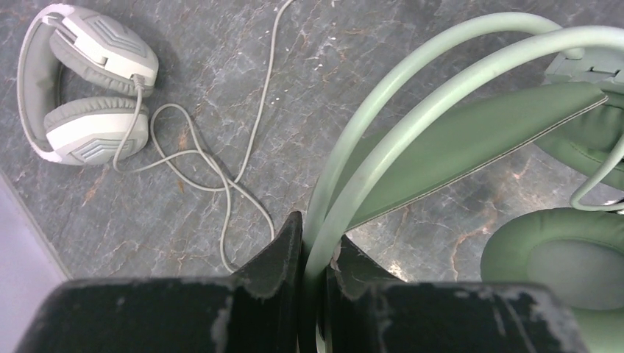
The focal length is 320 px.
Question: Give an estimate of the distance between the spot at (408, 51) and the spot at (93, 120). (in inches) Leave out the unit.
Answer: 12.8

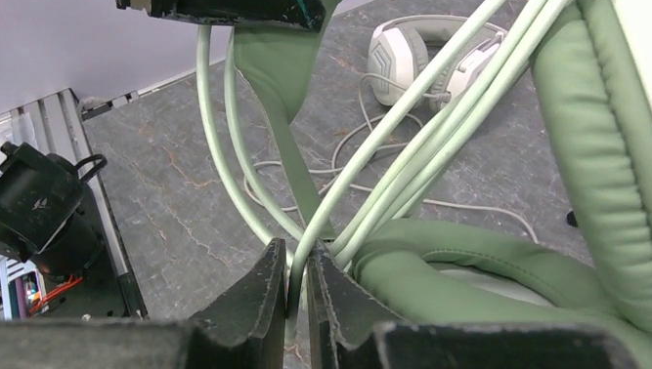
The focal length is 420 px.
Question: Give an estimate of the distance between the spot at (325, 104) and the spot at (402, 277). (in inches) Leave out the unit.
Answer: 18.4

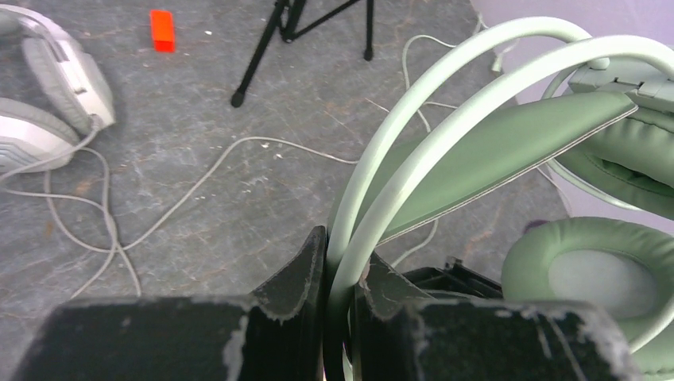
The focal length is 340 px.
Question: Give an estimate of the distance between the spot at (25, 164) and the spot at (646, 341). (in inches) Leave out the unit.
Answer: 19.8

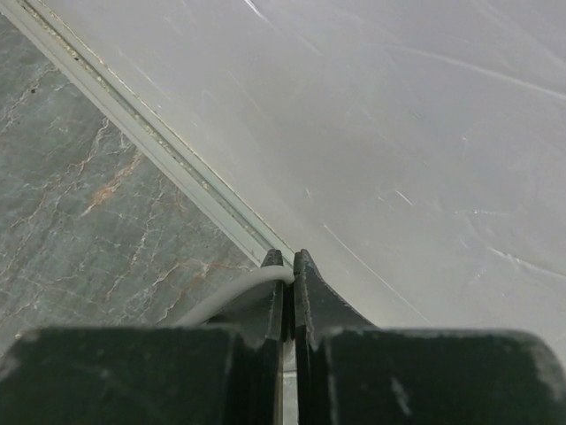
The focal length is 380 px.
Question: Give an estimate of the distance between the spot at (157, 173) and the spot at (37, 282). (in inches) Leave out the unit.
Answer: 4.6

